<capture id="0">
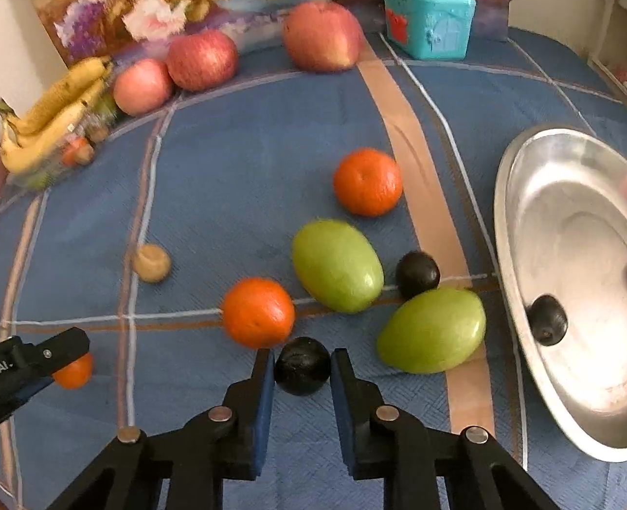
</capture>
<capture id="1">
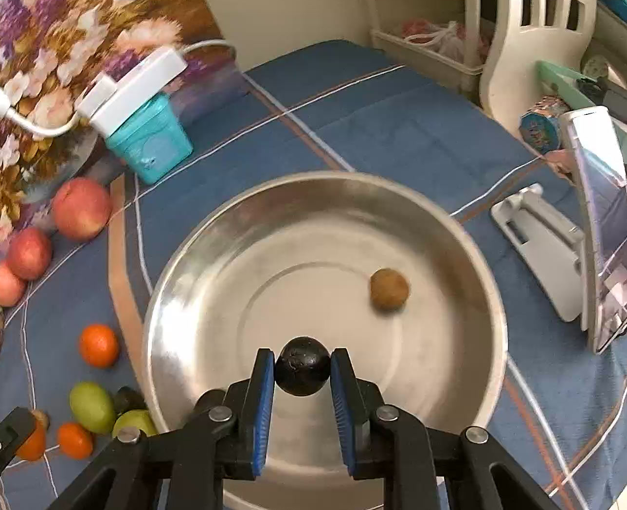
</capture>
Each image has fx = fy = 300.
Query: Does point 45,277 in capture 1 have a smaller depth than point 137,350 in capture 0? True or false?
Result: false
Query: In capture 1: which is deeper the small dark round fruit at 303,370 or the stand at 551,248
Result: the stand
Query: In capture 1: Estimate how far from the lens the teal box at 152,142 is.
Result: around 10.9 in
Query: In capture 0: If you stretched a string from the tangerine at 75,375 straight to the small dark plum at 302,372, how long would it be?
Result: around 5.8 in
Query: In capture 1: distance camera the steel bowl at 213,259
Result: around 8.8 in
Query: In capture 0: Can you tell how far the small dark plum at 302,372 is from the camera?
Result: around 4.6 in
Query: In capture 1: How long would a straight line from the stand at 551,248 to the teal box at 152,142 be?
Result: around 15.7 in
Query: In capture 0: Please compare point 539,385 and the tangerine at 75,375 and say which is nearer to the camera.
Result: point 539,385
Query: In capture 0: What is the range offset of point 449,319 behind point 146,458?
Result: around 2.5 in
